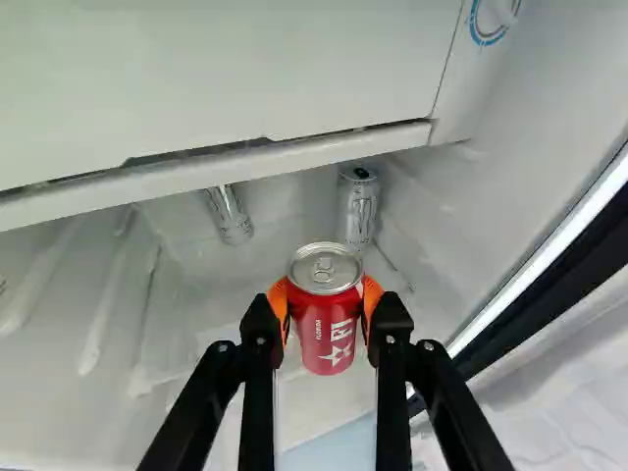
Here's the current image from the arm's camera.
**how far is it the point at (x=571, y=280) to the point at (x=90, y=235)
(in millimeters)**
475 millimeters

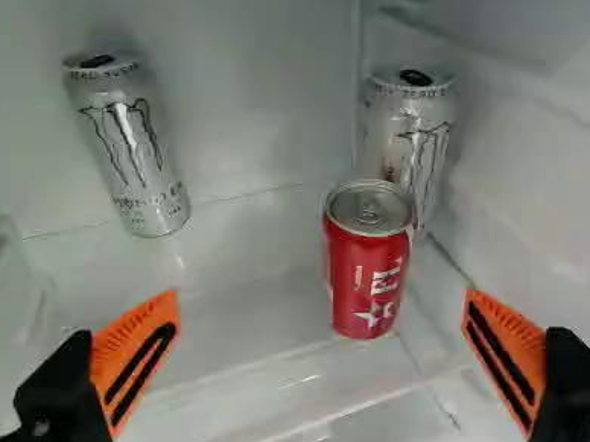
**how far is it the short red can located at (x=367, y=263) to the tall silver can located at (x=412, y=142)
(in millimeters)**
87 millimeters

